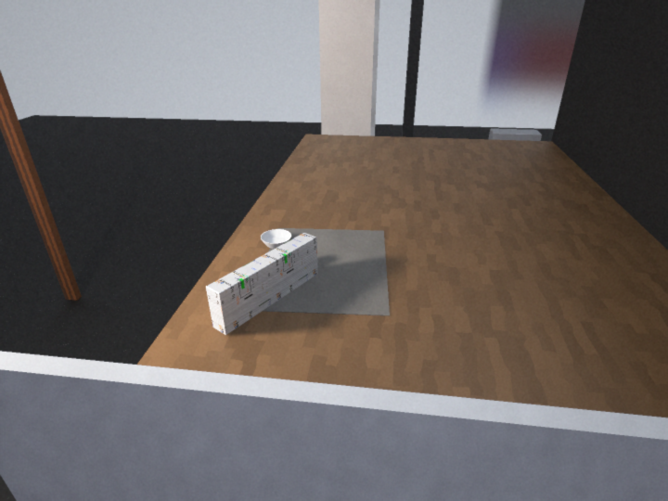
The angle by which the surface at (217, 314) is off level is 90 deg.
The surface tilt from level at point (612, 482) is 90 deg.
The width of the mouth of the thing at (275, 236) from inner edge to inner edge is 0.067 meters.
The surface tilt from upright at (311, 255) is 0 deg.
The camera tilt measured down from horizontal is 30 deg.
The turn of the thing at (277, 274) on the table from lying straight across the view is 52 deg.
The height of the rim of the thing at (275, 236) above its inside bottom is 0.015 meters.
